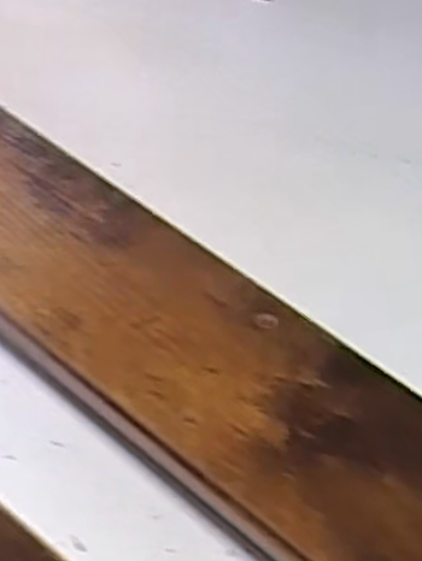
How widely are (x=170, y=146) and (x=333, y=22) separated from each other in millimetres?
174

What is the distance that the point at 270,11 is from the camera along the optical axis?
632 mm

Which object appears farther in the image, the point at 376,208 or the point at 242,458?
the point at 376,208

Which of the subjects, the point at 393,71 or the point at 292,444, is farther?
the point at 393,71

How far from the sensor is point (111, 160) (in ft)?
1.79

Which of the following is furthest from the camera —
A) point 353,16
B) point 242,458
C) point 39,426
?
point 353,16

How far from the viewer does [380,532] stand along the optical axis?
0.39m

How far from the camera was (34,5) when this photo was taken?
2.010 ft

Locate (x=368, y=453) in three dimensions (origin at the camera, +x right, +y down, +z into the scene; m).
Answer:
(0.074, 0.081, 0.404)

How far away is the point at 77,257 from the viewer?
44.2 cm

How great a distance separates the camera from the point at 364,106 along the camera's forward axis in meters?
0.59

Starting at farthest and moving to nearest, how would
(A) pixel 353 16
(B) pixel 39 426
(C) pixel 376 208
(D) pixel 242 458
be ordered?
1. (A) pixel 353 16
2. (C) pixel 376 208
3. (B) pixel 39 426
4. (D) pixel 242 458

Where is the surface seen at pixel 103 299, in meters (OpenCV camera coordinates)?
(-0.057, 0.010, 0.431)

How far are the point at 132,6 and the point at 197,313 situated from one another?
11.77 inches

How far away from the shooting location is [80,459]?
0.45 metres

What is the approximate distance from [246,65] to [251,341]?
0.27 m

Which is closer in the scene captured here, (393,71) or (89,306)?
(89,306)

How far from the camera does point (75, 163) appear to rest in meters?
0.47

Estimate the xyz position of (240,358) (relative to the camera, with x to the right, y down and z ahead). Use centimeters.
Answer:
(1.4, 3.9, 41.9)

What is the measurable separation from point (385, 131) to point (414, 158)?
2.8 cm

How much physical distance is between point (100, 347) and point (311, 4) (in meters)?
0.36

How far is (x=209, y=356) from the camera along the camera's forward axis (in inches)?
16.45

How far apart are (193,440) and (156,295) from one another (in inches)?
3.11
